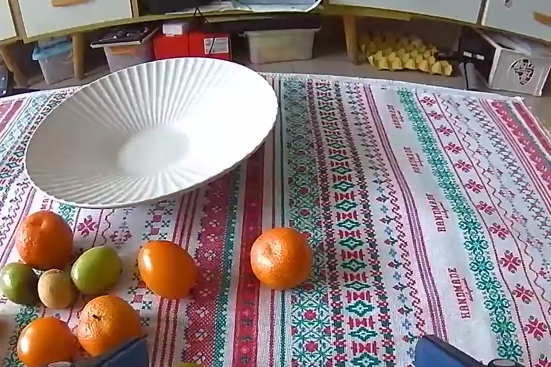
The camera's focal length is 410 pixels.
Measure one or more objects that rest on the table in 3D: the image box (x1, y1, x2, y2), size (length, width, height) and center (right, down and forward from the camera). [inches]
- small brown fruit: [38, 269, 78, 309], [0.8, 0.8, 0.9], [-5.4, 2.6, 9.0] in
- orange fruit: [137, 240, 198, 299], [1.4, 1.0, 1.2], [-2.5, 2.1, 9.2] in
- orange fruit: [250, 227, 313, 290], [1.4, 1.1, 1.2], [0.1, 1.9, 9.6] in

